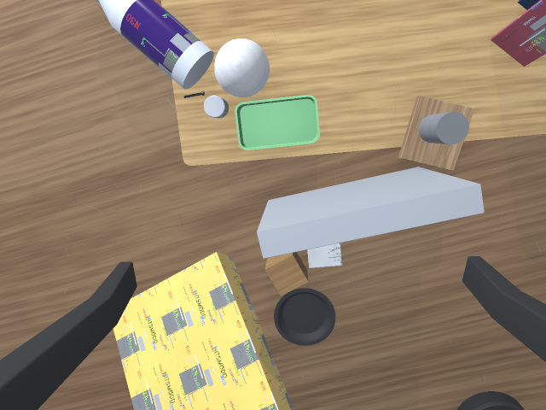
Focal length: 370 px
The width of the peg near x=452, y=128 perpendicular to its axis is 3.0 centimeters.
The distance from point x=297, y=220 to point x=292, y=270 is 12.6 centimeters.
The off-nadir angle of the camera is 12°.
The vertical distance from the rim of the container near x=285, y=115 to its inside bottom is 2.3 centimeters.
